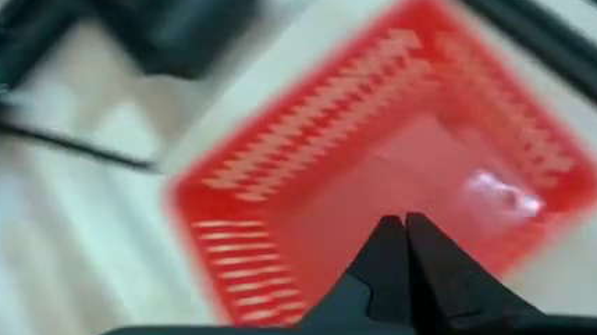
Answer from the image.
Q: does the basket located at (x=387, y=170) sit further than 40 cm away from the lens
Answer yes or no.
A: no
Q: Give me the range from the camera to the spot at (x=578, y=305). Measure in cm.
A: 20.3 cm
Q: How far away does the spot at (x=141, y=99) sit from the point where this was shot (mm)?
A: 391 mm
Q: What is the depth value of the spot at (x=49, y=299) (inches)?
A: 15.4 in
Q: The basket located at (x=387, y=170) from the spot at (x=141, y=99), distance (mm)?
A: 231 mm
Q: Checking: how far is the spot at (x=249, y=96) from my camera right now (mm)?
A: 340 mm
